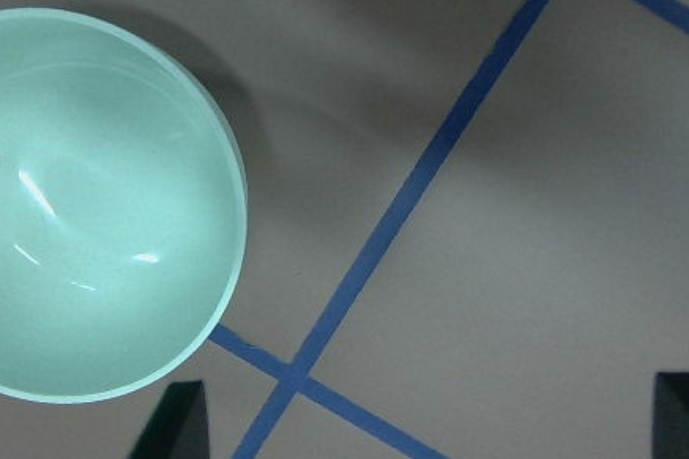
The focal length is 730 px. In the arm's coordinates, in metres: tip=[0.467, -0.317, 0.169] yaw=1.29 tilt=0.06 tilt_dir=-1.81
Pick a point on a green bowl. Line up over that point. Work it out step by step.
Green bowl: at (54, 175)
Spot straight below the gripper: (420, 216)
Error right in the image ≈ -0.161 m
Error up in the image ≈ 0.021 m
Image right, in the arm's axes = (cos(yaw), sin(yaw)) = (cos(1.29), sin(1.29)) = (0.277, 0.961)
Image up, in the arm's axes = (-sin(yaw), cos(yaw)) = (-0.961, 0.277)
Move = error right × image right + error up × image up = -0.161 × (0.277, 0.961) + 0.021 × (-0.961, 0.277) = (-0.065, -0.149) m
Goal = tip + move = (0.467, -0.317) + (-0.065, -0.149) = (0.402, -0.466) m
Length of the move = √((-0.065)² + (-0.149)²) = 0.163 m
Lined up before the move (within 0.02 m)? 0.163 ≥ 0.02, so no
